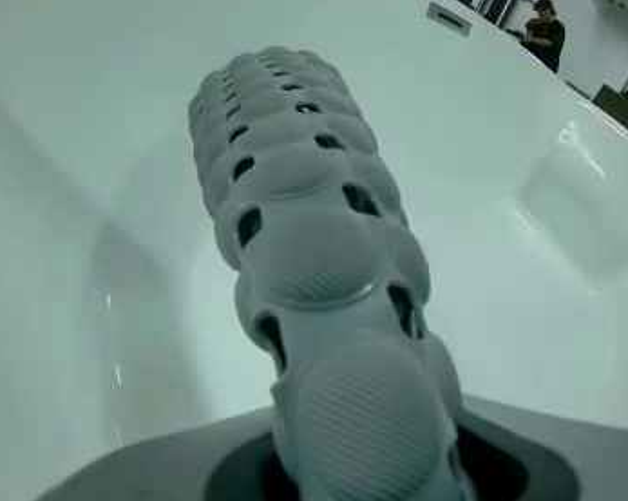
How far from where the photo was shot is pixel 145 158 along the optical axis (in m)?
0.317

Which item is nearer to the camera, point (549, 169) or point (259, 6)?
point (259, 6)

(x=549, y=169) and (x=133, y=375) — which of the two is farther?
(x=549, y=169)

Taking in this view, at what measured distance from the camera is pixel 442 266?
0.561 metres

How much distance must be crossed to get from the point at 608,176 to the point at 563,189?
154mm

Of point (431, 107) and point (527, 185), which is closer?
point (431, 107)

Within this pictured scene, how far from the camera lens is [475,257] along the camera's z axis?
59.5cm

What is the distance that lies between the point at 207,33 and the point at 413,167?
16.52 inches

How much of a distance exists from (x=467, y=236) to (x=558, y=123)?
543 millimetres

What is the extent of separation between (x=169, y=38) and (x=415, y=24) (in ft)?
1.103

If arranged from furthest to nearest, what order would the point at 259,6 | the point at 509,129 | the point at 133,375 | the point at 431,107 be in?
the point at 509,129 → the point at 431,107 → the point at 133,375 → the point at 259,6

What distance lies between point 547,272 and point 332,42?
2.605 ft

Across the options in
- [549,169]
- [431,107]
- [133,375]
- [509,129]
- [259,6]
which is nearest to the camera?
[259,6]

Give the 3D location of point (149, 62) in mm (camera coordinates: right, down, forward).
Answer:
(-187, -198, 250)

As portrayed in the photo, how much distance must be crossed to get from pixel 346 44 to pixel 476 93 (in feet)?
1.058

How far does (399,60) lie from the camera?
0.356 meters

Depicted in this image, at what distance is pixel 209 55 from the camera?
0.272 meters

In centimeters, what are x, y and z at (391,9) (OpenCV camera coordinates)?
(9.2, -34.1, 29.8)

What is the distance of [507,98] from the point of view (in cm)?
48.7

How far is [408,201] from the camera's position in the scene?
0.568 m

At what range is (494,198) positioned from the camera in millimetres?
716

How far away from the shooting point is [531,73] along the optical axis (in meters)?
0.462

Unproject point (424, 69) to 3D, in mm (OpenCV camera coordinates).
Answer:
(172, -307, 380)
